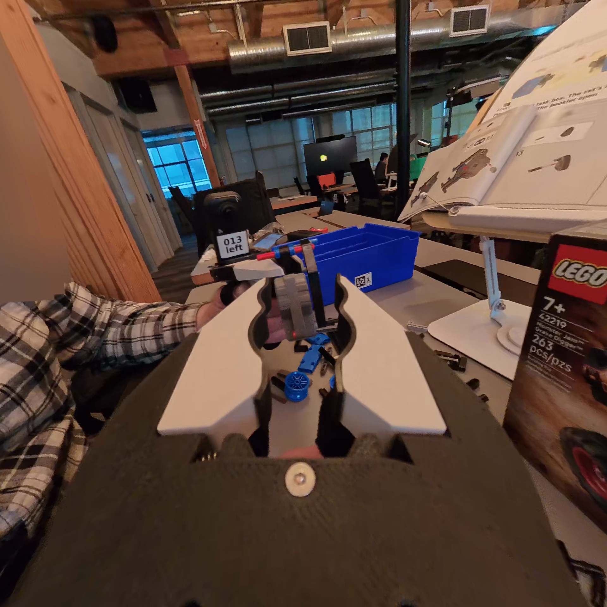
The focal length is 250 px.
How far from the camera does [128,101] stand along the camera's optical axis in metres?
4.46

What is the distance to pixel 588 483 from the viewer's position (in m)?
0.17

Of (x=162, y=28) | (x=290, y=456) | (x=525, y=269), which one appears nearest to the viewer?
(x=290, y=456)

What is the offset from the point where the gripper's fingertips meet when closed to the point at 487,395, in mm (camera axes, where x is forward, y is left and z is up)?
(126, -201, -116)

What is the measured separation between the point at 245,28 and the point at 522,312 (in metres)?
5.48

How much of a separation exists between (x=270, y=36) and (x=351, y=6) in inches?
54.07

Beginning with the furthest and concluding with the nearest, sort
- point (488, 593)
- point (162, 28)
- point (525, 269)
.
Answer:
point (162, 28)
point (525, 269)
point (488, 593)

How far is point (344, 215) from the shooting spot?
1356 millimetres

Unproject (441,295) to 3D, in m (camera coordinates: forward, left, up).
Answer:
(0.489, -0.264, 0.015)

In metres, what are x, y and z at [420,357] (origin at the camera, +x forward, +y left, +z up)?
(0.082, -0.038, -0.018)

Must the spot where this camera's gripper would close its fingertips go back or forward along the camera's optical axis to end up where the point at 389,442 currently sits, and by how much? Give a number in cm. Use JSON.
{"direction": "back", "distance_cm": 8.9}

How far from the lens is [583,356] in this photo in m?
0.16

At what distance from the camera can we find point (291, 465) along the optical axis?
0.169ft

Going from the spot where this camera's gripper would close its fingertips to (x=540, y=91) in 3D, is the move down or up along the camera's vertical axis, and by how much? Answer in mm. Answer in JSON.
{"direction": "up", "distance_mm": 239}

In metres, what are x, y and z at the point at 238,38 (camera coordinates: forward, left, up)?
(3.844, 0.981, 4.002)

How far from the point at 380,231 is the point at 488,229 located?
1.229 feet

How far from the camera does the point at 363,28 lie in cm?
379.3

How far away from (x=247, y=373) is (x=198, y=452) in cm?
2.4

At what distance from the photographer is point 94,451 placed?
0.188 ft

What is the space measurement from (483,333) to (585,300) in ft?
0.79

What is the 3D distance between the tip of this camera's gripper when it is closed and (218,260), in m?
0.22

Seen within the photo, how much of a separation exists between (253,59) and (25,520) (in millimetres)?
5138

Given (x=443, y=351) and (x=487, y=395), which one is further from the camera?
(x=443, y=351)

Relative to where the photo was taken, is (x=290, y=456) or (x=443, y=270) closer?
(x=290, y=456)

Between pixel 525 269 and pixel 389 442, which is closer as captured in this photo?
pixel 389 442

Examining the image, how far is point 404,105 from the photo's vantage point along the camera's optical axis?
0.94 meters

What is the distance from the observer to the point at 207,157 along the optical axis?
4.46 metres
